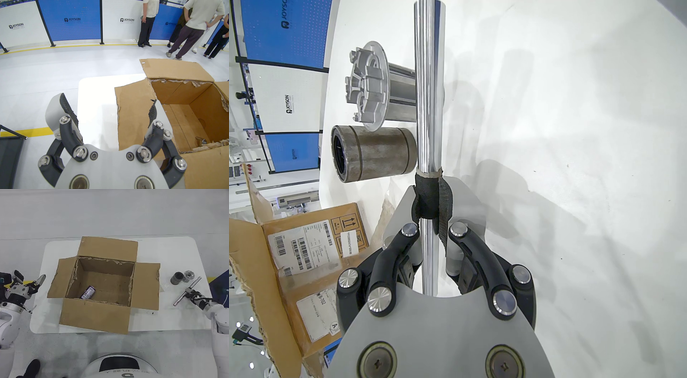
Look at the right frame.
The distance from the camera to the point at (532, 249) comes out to 10.9 cm.
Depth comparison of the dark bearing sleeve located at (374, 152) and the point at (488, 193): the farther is the dark bearing sleeve located at (374, 152).
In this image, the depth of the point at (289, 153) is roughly 345.1 cm.
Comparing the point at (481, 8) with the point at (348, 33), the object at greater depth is the point at (348, 33).
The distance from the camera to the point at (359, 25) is 22.4 cm.
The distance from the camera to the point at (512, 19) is 9.1 cm.
